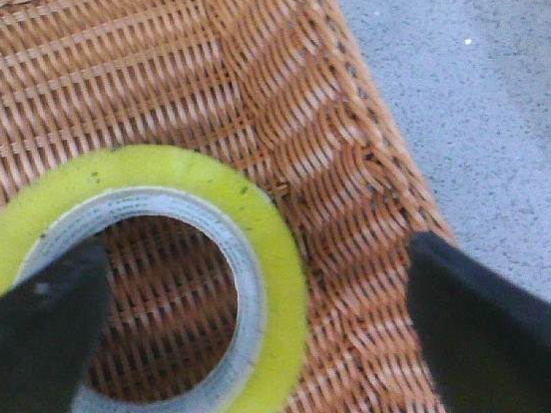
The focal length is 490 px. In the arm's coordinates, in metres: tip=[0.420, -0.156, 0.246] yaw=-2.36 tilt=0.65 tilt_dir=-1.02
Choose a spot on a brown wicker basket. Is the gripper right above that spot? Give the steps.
Brown wicker basket: at (211, 44)
Where the gripper would land: (204, 292)
Gap right in the image ≈ -0.005 m
Gap up in the image ≈ 0.124 m
Image right, in the arm's axes = (cos(yaw), sin(yaw)) = (cos(-2.36), sin(-2.36)) = (-0.710, -0.704)
Image up, in the arm's axes = (-sin(yaw), cos(yaw)) = (0.704, -0.710)
Move = gap right × image right + gap up × image up = -0.005 × (-0.710, -0.704) + 0.124 × (0.704, -0.710) = (0.091, -0.085) m
Target = tip + move = (0.420, -0.156) + (0.091, -0.085) = (0.511, -0.241) m
Distance to move = √(0.091² + (-0.085)²) = 0.125 m
Lined up (within 0.02 m)? 0.125 ≥ 0.02, so no
